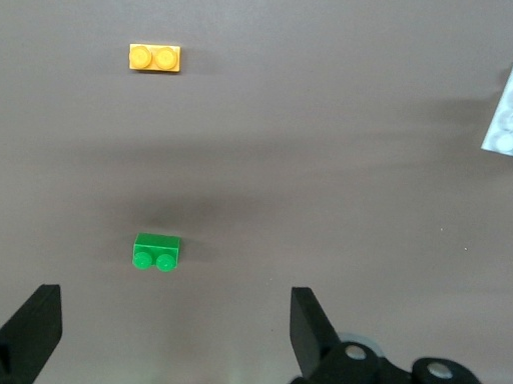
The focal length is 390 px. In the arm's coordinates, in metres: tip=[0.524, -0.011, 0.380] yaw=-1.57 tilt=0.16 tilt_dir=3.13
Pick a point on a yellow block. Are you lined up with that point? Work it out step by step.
Yellow block: pixel (154, 58)
Where the gripper would land: (195, 123)
Offset right in the image ≈ -0.047 m
Offset up in the image ≈ 0.091 m
Image right, in the arm's axes = (cos(yaw), sin(yaw)) = (cos(-1.57), sin(-1.57)) = (0.001, -1.000)
Image up, in the arm's axes = (-sin(yaw), cos(yaw)) = (1.000, 0.001)
Move = offset right * image right + offset up * image up = -0.047 * (0.001, -1.000) + 0.091 * (1.000, 0.001) = (0.091, 0.047) m
Goal = tip + move = (0.524, -0.011) + (0.091, 0.047) = (0.615, 0.036) m
Distance to move = sqrt(0.091^2 + 0.047^2) = 0.102 m
Lined up (within 0.02 m)? 0.102 >= 0.02, so no
